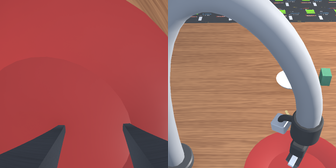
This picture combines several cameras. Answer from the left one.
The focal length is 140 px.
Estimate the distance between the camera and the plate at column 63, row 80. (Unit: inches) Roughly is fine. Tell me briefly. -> That's 4 in.
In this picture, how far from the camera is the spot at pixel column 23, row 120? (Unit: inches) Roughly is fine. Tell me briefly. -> The depth is 4 in.
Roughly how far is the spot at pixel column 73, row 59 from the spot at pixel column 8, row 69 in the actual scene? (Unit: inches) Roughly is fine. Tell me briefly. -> roughly 2 in
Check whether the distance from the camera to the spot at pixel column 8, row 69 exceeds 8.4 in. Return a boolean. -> False
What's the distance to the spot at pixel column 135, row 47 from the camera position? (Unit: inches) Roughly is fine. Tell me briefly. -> Somewhere near 4 in.
